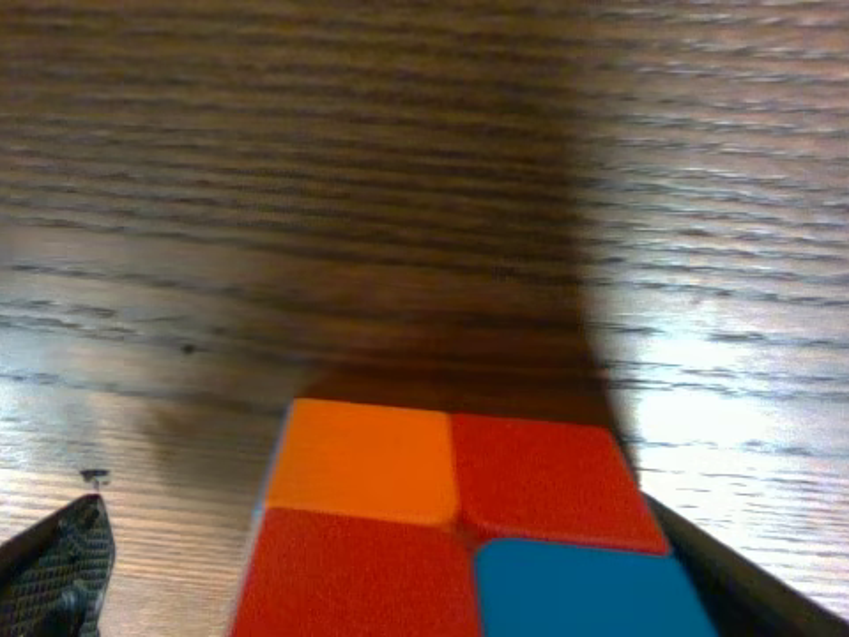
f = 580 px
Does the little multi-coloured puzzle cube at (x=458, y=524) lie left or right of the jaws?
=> right
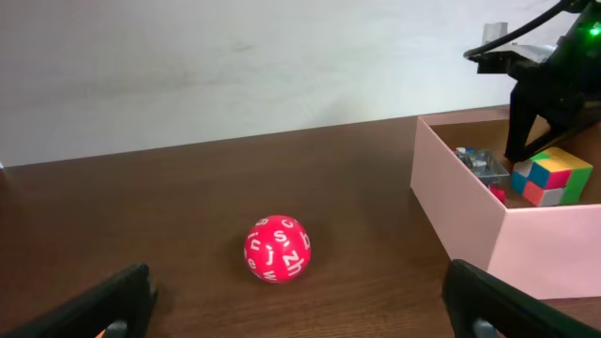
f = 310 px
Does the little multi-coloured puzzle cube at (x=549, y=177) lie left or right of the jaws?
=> right
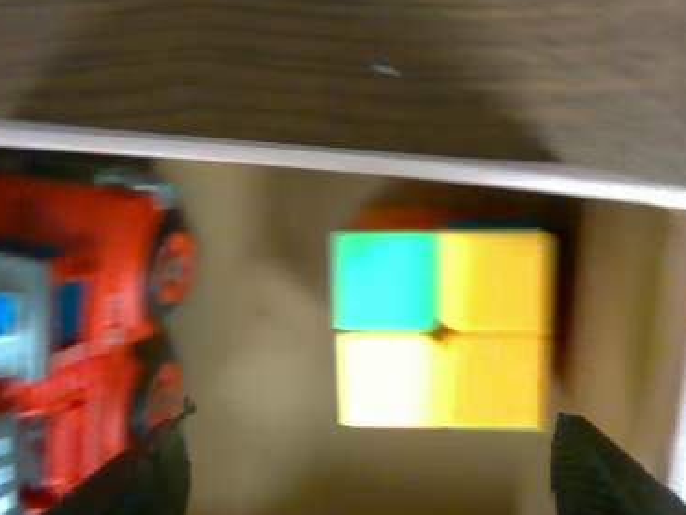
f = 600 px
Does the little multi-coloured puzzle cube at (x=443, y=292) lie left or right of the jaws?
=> right
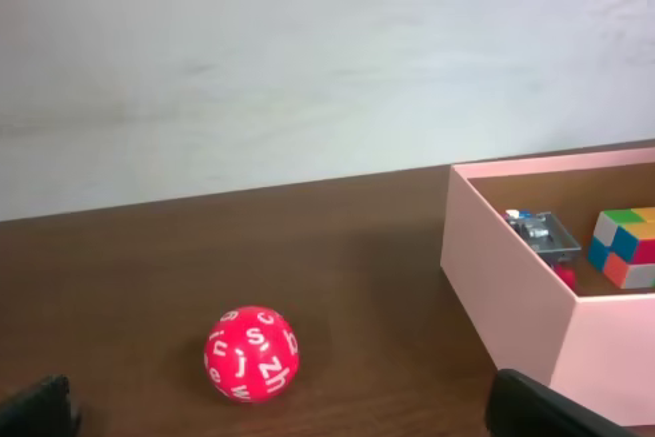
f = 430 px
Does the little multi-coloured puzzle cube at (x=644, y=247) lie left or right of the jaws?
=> right
